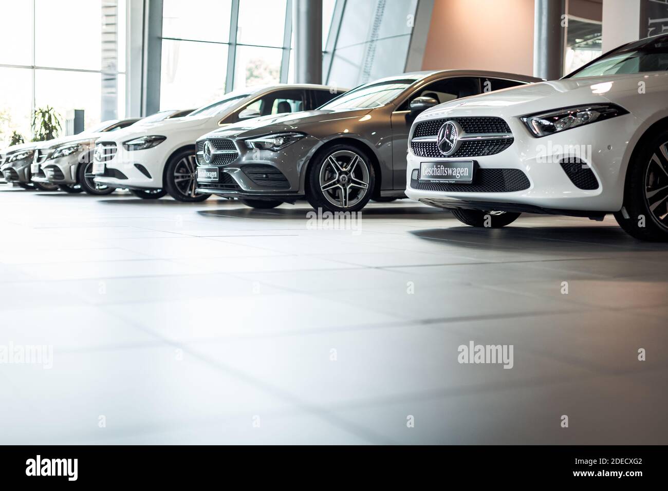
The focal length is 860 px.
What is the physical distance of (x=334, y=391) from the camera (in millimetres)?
2230

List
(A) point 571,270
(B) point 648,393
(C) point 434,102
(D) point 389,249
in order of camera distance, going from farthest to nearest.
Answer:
1. (C) point 434,102
2. (D) point 389,249
3. (A) point 571,270
4. (B) point 648,393

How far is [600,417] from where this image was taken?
2.04 metres

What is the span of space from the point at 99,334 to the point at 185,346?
0.35 m

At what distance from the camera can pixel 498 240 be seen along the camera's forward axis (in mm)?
6102

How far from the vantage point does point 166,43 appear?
24.2 meters

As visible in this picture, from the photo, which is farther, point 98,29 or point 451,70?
point 98,29

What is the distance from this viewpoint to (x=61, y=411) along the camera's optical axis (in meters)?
2.04

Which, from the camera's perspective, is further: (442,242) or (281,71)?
(281,71)

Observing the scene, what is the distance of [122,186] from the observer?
445 inches

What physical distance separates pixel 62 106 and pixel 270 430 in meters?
25.6

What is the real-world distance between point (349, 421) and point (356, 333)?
0.90 m

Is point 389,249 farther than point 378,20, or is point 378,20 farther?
point 378,20

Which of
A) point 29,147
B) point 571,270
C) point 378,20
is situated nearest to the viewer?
point 571,270

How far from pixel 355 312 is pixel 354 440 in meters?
1.37

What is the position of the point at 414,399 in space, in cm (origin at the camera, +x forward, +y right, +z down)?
(218, 20, 39)

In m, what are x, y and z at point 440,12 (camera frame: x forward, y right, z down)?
(22.94, 2.84, -6.24)

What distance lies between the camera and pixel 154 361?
2.49 metres

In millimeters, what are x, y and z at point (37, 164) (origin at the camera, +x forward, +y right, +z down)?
(14508, -5009, -1377)

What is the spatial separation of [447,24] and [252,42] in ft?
20.3

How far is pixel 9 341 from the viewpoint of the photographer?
270 cm

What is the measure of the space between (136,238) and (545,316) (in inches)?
141

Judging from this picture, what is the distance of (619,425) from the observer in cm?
199
